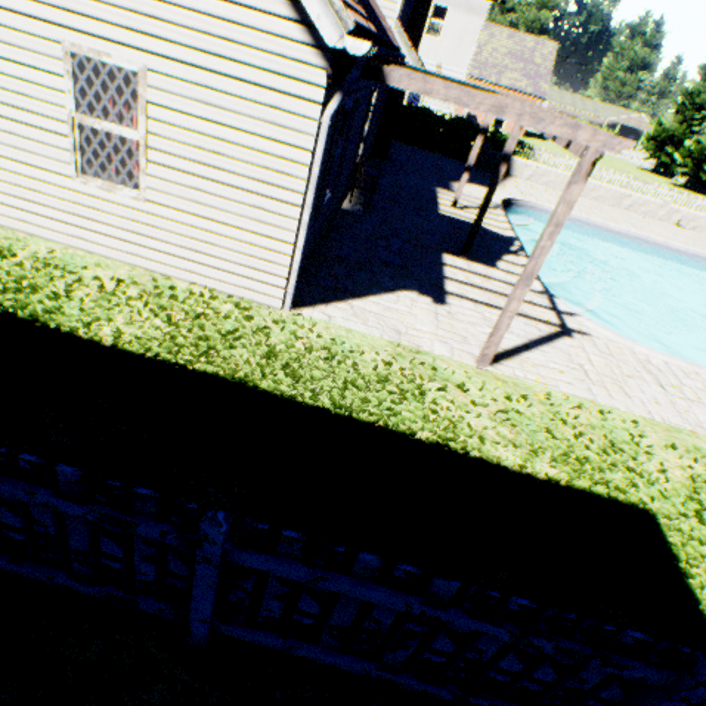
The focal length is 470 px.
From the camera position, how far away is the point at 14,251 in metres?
6.40

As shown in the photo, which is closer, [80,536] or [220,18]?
[80,536]

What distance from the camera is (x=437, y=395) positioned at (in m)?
6.20

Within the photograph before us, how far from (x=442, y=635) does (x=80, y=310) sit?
5371 mm

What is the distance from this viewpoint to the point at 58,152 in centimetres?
630

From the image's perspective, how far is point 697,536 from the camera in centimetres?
528

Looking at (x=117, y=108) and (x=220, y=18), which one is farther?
(x=117, y=108)

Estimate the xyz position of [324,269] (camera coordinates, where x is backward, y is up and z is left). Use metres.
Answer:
(-8.77, 1.48, 0.55)

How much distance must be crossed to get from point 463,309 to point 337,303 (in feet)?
8.38

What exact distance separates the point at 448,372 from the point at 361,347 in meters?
1.31

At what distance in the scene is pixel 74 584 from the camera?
278 cm

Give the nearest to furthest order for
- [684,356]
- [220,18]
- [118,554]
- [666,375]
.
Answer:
[118,554] → [220,18] → [666,375] → [684,356]

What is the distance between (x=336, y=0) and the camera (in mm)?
4813

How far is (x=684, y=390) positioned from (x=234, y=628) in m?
8.69

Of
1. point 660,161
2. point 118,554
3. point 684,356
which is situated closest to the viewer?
point 118,554

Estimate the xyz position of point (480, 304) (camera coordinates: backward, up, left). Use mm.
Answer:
(-9344, 877, -2417)

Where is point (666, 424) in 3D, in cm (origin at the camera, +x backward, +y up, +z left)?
(-742, -113, -476)

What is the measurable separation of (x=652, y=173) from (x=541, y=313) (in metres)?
52.6

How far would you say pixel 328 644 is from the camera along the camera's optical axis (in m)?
2.83

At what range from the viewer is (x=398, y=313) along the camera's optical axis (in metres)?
8.03

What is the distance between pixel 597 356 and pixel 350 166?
6950 mm

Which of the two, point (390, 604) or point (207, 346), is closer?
point (390, 604)

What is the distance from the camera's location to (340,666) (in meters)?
2.87
